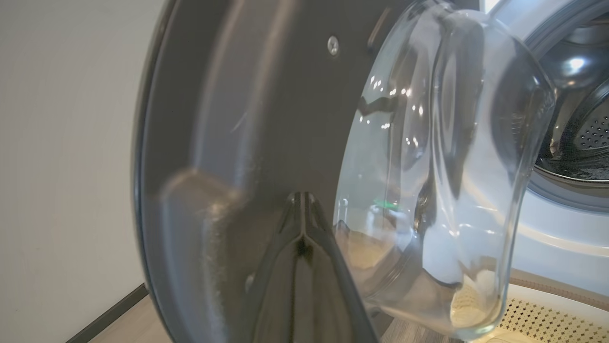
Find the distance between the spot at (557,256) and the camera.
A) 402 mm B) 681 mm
A
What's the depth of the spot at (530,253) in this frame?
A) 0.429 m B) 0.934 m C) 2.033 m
A
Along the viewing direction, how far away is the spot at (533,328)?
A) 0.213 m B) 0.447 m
B
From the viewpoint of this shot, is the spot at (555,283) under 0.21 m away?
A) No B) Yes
A
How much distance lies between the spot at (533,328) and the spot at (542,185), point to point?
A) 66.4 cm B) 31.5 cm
B
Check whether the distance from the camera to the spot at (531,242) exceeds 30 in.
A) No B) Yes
A
